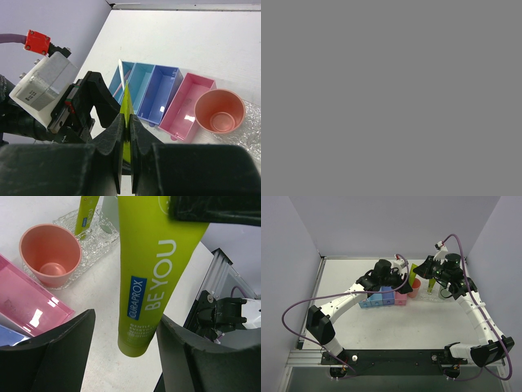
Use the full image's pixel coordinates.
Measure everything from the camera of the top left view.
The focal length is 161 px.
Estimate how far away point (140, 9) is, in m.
0.720
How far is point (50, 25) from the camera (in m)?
0.695
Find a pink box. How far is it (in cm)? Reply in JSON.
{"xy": [187, 104], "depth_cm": 46.4}
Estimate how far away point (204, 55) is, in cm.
48.5
